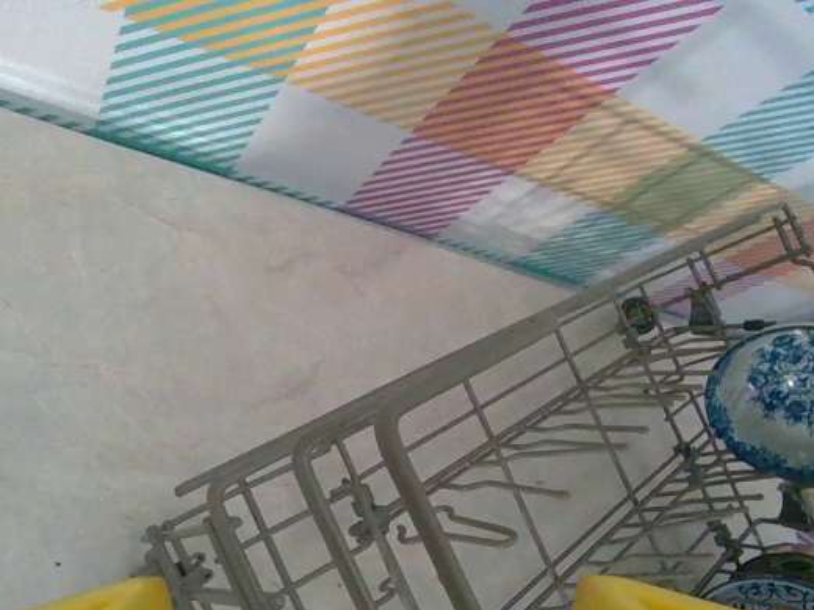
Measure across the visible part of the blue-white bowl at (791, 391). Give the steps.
True size ≈ 10.4 cm
Edge pixels: (767, 471), (810, 326)
Size in the image = √((810 - 767)² + (471 - 326)²) = 151 px
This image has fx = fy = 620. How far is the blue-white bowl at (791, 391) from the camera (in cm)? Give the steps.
Distance from the camera = focal length × true size / size in the image = 620 × 10.4 / 151 = 42.7 cm
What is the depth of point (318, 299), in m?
0.412
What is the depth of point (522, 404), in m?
0.464
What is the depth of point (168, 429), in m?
0.336
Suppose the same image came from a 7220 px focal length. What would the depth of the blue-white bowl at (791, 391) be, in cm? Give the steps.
Distance from the camera = focal length × true size / size in the image = 7220 × 10.4 / 151 = 497.3 cm
